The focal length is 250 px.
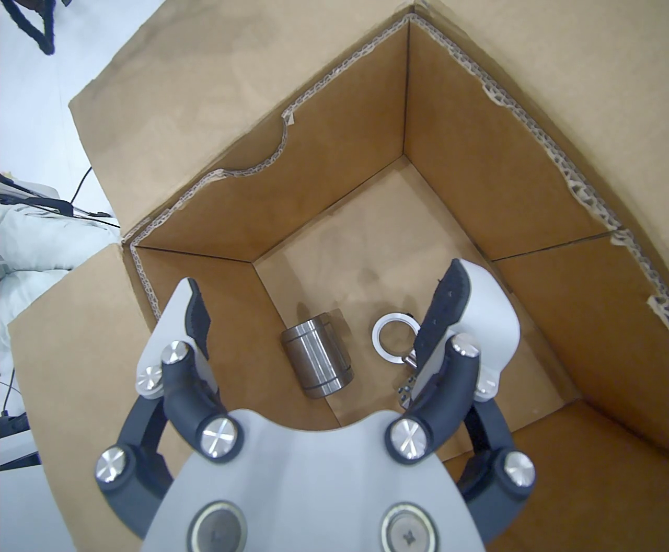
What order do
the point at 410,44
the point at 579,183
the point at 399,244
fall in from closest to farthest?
the point at 579,183
the point at 410,44
the point at 399,244

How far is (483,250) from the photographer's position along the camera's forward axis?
0.764ft

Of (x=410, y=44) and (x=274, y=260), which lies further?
(x=274, y=260)

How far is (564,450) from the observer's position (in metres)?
0.17

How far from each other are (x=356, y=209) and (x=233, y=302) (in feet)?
0.53

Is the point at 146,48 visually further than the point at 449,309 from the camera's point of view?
Yes

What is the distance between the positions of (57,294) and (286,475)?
0.697ft

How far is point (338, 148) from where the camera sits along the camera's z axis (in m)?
0.20

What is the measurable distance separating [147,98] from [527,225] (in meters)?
0.26

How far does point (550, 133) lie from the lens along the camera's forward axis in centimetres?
9.9

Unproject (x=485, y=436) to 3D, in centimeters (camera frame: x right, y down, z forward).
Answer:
(4.6, 4.9, 6.7)

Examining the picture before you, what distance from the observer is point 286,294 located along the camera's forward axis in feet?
0.97

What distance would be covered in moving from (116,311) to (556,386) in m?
0.36

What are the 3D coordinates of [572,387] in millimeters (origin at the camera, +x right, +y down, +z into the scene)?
(228, 110, 206)

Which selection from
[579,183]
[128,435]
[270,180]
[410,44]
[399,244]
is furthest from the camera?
[399,244]

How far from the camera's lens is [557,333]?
18.8cm

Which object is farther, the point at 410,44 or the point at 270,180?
the point at 270,180

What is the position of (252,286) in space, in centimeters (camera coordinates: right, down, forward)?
(-8.2, 2.2, 28.2)

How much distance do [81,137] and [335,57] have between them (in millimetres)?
191

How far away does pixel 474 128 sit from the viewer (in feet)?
0.45

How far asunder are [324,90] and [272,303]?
0.23 meters

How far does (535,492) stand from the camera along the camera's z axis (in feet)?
0.52

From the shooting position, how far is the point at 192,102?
15.0 centimetres
